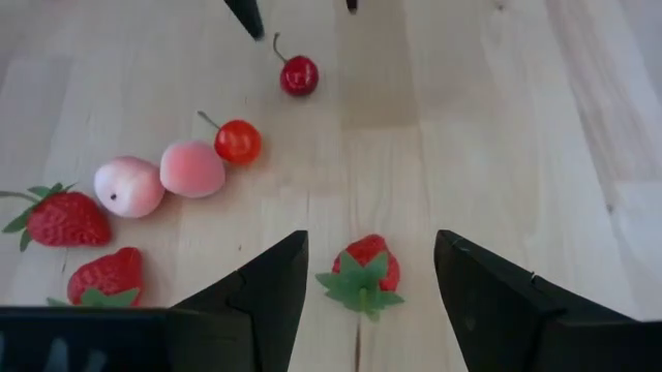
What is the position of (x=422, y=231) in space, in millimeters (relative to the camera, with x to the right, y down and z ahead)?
(48, 23, 181)

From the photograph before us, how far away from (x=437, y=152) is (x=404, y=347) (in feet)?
0.352

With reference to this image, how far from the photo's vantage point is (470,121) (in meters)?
0.200

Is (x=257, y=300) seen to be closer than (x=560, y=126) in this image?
Yes

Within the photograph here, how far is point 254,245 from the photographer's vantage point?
0.606 feet

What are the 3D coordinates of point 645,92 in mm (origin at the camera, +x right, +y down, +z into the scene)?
(187, -58, 199)

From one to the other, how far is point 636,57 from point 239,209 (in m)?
0.261

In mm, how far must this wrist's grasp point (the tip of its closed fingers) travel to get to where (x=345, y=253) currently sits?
42

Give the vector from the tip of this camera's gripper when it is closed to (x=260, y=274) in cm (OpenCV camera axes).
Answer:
(-2.7, 0.0, -3.3)

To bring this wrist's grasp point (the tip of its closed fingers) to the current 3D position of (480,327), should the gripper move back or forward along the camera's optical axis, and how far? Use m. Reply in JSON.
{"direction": "back", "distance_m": 0.033}

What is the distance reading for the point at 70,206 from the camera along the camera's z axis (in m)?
0.174

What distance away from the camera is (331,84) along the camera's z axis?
21.5cm

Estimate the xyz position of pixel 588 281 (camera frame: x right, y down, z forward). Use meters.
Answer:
(0.129, 0.047, 0.168)

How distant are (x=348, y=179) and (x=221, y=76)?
0.365ft

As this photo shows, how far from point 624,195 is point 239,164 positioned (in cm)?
21.3

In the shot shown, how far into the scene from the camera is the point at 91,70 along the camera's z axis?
230mm

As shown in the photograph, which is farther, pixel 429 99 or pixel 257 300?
pixel 429 99

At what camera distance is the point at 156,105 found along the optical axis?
21.8 cm

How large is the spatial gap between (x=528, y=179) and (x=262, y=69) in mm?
176

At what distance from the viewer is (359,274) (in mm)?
148

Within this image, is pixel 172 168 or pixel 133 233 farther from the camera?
pixel 133 233

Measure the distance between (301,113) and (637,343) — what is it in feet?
0.624

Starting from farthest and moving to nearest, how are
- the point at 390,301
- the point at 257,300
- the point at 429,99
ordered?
the point at 429,99 → the point at 390,301 → the point at 257,300

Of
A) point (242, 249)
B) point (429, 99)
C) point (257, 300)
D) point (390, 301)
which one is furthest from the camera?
point (429, 99)

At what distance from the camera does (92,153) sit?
0.209m

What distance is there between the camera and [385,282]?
0.148 metres

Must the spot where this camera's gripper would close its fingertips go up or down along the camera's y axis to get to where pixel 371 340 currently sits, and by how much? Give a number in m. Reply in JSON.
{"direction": "down", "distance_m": 0.056}
